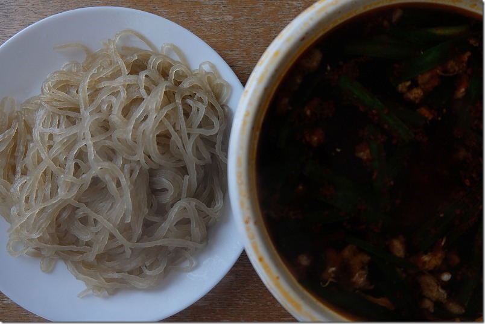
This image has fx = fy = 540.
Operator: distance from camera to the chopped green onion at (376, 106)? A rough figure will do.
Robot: About 12 in
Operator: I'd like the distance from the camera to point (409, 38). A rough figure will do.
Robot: About 12 in
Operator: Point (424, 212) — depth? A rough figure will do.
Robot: About 12 in
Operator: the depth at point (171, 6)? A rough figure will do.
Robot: About 16 in
